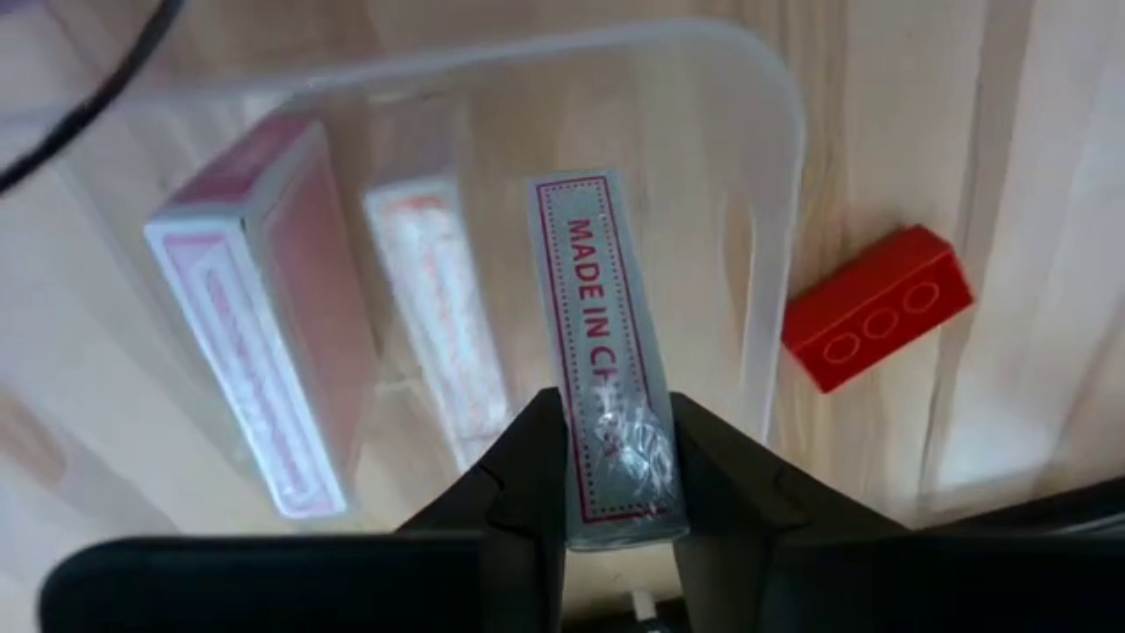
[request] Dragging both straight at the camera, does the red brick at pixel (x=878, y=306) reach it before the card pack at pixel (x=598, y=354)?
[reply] No.
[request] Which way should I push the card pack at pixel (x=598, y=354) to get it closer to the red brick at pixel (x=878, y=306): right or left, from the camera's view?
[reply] Right.
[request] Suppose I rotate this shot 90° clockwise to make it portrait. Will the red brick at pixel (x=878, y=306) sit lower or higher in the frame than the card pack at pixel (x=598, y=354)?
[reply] Lower.
